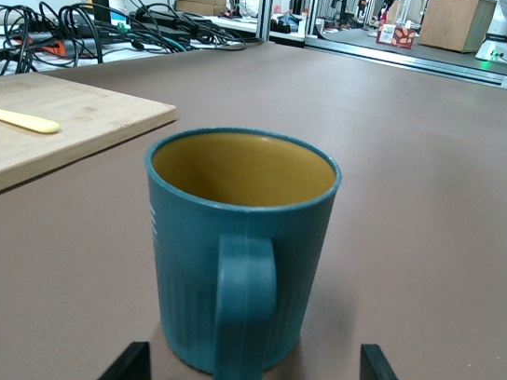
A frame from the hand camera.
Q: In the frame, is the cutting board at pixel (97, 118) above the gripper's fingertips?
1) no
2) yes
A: 2
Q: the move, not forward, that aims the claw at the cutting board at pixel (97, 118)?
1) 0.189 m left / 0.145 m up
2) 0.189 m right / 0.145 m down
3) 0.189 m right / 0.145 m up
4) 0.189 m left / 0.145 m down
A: 1
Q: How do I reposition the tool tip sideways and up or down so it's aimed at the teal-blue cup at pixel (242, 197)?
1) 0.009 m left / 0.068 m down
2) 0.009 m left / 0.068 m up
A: 2
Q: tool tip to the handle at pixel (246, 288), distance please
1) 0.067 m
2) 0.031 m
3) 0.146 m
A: 1
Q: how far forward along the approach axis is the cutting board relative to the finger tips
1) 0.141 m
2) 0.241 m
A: 2
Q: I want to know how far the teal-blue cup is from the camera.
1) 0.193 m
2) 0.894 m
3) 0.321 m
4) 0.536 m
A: 1
